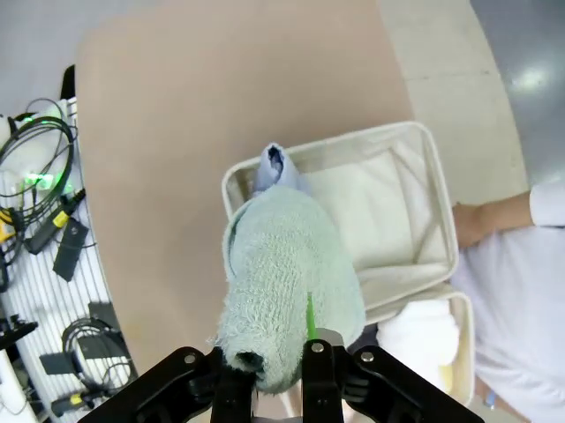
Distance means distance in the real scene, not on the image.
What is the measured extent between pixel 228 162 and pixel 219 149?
0.027m

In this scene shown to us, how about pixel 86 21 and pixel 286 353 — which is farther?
pixel 86 21

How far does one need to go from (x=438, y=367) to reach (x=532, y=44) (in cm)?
212.0

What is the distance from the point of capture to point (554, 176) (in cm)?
137.6

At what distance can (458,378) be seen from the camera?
41.8 centimetres

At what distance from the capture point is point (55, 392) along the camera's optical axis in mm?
667

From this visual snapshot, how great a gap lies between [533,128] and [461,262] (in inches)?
56.95

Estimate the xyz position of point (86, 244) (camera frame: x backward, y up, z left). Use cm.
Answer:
(-65.7, -6.2, 46.4)

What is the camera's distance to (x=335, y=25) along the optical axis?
1.624 feet

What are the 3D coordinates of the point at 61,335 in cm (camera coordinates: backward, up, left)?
(-66.5, -31.0, 58.6)

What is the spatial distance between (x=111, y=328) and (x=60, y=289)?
0.580 ft

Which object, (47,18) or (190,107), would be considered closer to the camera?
(190,107)

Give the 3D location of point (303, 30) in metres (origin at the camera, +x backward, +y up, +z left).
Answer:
(-0.496, 0.329, -0.036)

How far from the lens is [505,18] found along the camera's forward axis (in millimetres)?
1345

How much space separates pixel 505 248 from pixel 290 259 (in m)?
0.508

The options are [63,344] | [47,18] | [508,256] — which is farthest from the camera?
[47,18]

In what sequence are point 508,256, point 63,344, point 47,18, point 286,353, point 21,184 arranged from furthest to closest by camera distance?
point 47,18, point 63,344, point 21,184, point 508,256, point 286,353

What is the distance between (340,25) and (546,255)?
518 mm

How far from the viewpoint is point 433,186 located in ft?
1.421

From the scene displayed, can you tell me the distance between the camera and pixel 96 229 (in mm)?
510

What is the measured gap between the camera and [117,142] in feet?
1.652

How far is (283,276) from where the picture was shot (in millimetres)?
120

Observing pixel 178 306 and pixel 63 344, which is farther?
pixel 63 344
